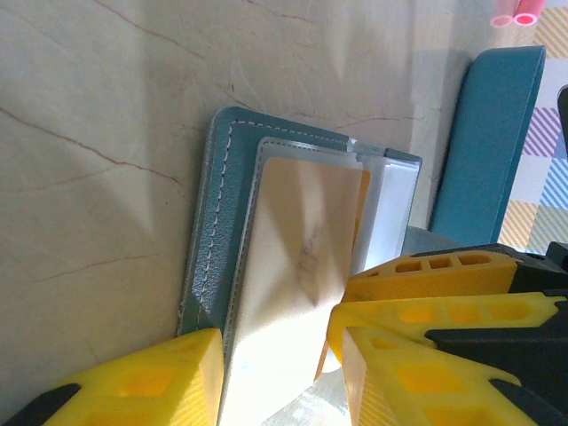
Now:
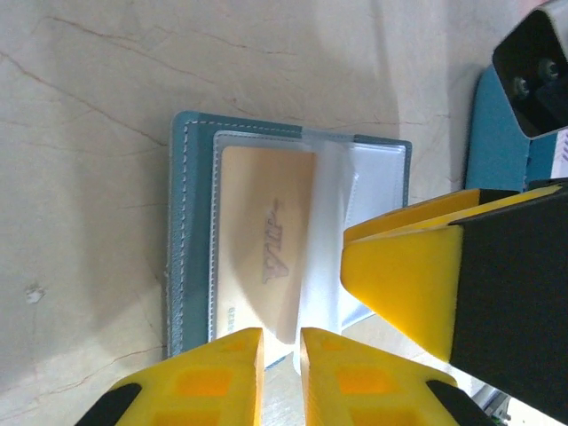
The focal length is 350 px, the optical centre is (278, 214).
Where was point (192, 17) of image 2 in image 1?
out of view
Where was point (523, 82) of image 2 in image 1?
moved
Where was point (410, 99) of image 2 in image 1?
[414, 90]
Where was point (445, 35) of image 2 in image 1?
[452, 15]
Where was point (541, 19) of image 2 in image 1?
moved
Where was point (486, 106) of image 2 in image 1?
[475, 102]
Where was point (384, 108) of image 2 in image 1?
[392, 101]
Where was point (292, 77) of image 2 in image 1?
[307, 56]
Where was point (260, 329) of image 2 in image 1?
on the gripper
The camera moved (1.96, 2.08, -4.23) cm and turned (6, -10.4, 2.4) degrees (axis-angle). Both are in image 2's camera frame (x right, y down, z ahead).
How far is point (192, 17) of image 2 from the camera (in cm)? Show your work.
Match in image 1: out of view, so can't triangulate
Estimated depth ≈ 11.3 cm
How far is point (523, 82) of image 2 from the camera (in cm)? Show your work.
Match in image 1: it moved, so can't triangulate
Estimated depth ≈ 14.2 cm
